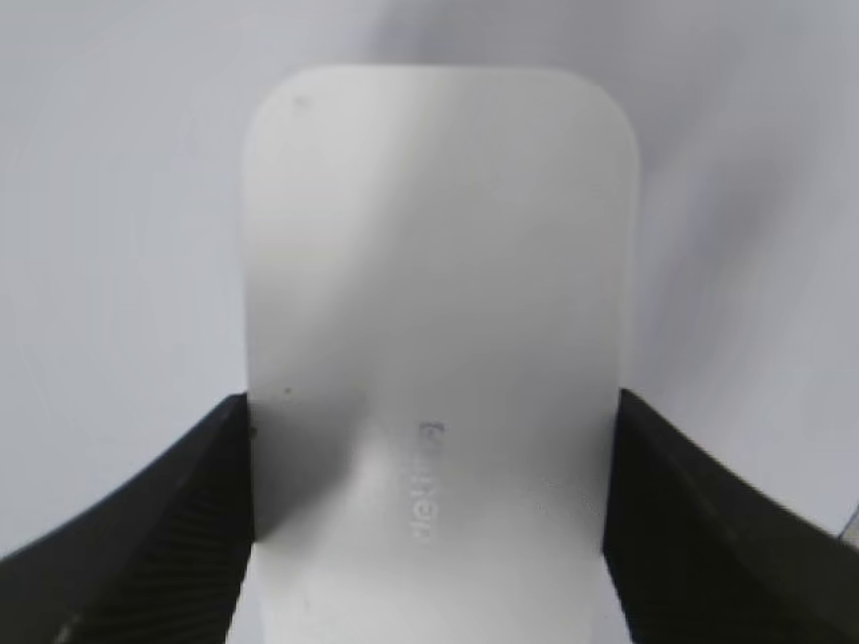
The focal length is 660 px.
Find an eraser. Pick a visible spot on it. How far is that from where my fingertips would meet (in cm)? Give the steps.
Where the fingertips would meet: pixel (426, 435), depth ≈ 12.1 cm
Eraser: pixel (436, 309), depth ≈ 10.7 cm
Forward = object depth - fingertip depth = 10.7 - 12.1 = -1.4 cm
Right of the fingertips ≈ 0.2 cm
Down from the fingertips ≈ -2.4 cm
Total distance = √(forward² + right² + down²) = √((-1.4)² + 0.2² + (-2.4)²) = 2.8 cm
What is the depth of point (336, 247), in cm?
10.5
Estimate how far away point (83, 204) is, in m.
0.19
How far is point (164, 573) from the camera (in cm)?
7.5
